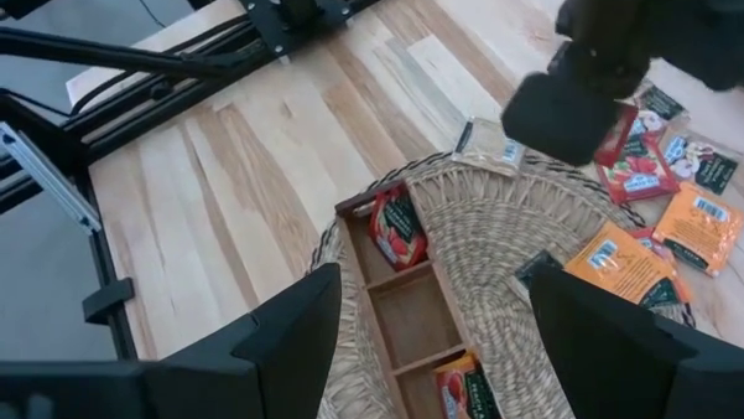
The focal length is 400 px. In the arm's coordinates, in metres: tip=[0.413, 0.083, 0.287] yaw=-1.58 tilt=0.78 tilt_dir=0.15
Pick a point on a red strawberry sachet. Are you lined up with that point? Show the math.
Red strawberry sachet: pixel (639, 179)
Where the gripper would land if lowered straight down: (455, 347)
Error right in the image ≈ 0.196 m
Error up in the image ≈ 0.167 m
Image right, in the arm's axes = (cos(yaw), sin(yaw)) = (cos(-1.58), sin(-1.58)) = (-0.009, -1.000)
Image up, in the arm's axes = (-sin(yaw), cos(yaw)) = (1.000, -0.009)
Move = error right * image right + error up * image up = 0.196 * (-0.009, -1.000) + 0.167 * (1.000, -0.009) = (0.165, -0.198) m
Goal = tip + move = (0.413, 0.083) + (0.165, -0.198) = (0.578, -0.115) m
Length of the move = sqrt(0.165^2 + (-0.198)^2) = 0.258 m
Lined up (within 0.02 m)? 0.258 >= 0.02, so no
